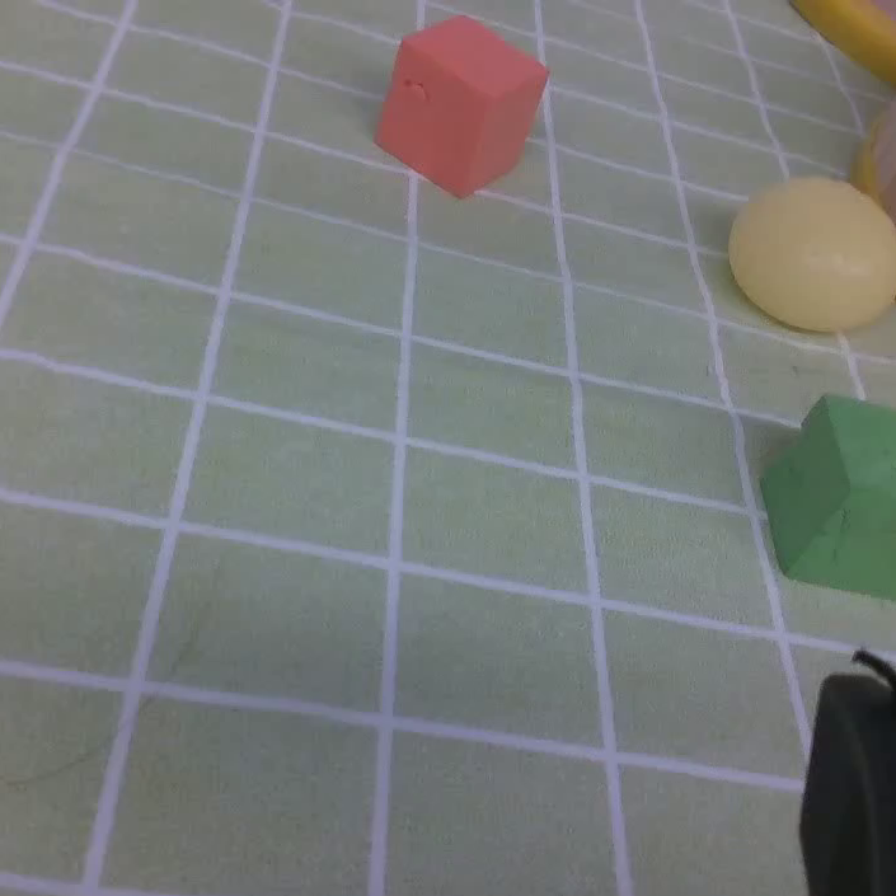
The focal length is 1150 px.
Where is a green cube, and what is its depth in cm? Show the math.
Location: (867, 493)
Edges: (849, 590), (890, 408)
Span in pixels = sqrt((890 - 849)^2 + (590 - 408)^2) = 187 px
Real span: about 4.7 cm
Depth = focal length * real span / span in pixels = 1150 * 4.7 / 187 = 28.9 cm
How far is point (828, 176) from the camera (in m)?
0.450
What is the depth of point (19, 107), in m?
0.321
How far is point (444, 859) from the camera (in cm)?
21.2
